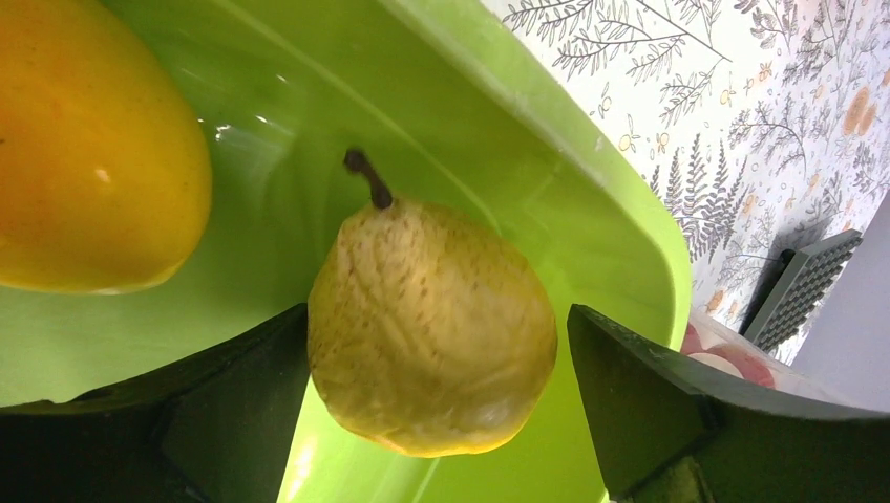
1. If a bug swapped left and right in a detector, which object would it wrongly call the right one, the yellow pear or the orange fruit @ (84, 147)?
The orange fruit
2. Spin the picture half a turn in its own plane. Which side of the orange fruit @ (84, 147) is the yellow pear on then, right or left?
Left
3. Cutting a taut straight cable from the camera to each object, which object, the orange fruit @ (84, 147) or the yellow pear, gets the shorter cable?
The orange fruit
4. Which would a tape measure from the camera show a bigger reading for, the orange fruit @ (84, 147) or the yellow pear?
The yellow pear
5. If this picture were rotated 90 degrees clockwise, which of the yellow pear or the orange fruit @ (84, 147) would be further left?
The yellow pear
